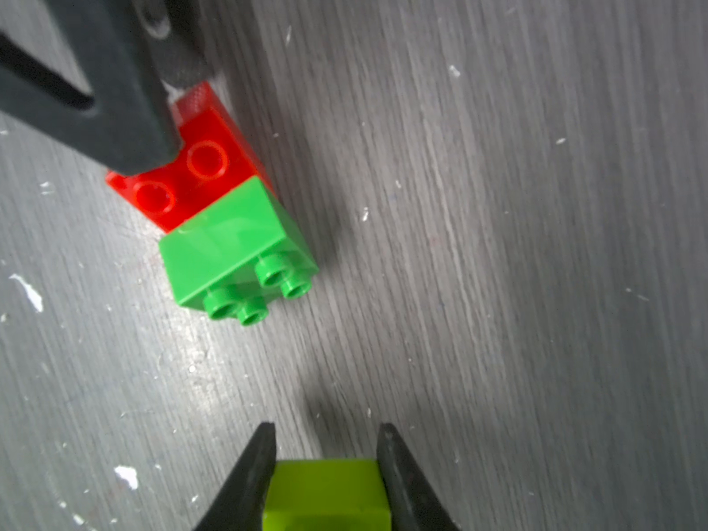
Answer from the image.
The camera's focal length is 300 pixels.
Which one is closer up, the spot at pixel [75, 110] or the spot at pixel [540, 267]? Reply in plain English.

Pretty sure it's the spot at pixel [75, 110].

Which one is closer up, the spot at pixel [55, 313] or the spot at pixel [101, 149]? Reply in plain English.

Pretty sure it's the spot at pixel [101, 149].

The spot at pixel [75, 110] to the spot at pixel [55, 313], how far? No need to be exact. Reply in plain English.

I'd say 90 millimetres.

